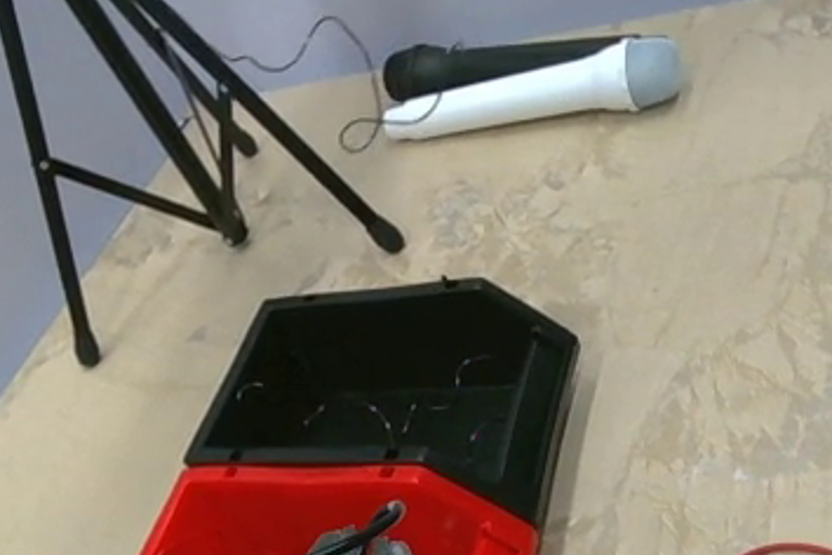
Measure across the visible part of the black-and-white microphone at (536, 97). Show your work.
True size ≈ 23.4 cm
Edge pixels: (388, 135), (680, 62)
Apparent size = √((680 − 388)² + (135 − 62)²) = 301 px
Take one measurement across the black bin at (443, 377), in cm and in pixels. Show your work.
True size ≈ 18.3 cm
Edge pixels: (237, 354), (564, 412)
Apparent size = √((564 − 237)² + (412 − 354)²) = 332 px
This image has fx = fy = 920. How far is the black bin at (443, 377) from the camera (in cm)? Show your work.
Distance = focal length × true size / apparent size = 920 × 18.3 / 332 = 50.7 cm
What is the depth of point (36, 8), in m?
0.816
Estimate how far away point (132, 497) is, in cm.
59.7
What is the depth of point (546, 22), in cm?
79.2
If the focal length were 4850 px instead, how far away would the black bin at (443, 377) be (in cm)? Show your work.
Distance = focal length × true size / apparent size = 4850 × 18.3 / 332 = 267.3 cm
